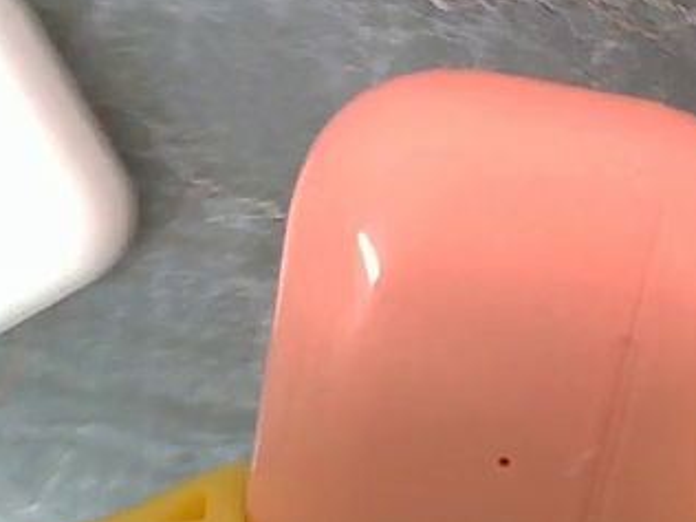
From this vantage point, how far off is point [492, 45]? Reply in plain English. I'd say 0.157 m.
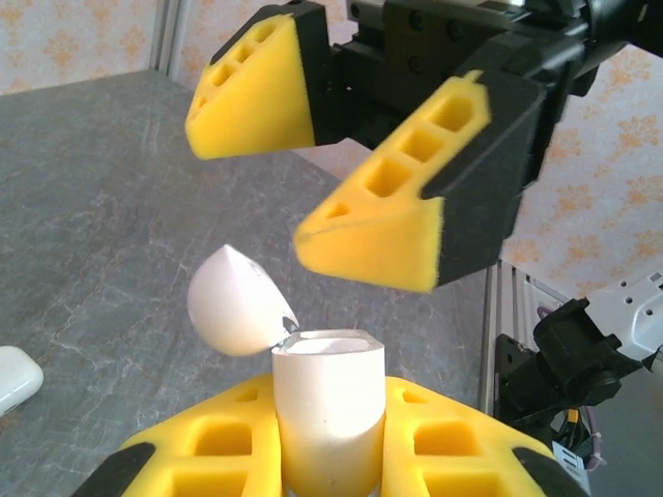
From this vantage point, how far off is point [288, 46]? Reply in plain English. I'd say 0.160 m.
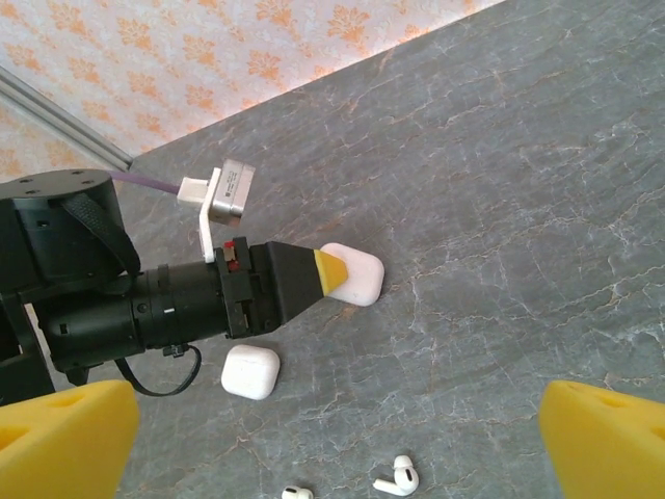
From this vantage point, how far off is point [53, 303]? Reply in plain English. I'd say 0.233 m.
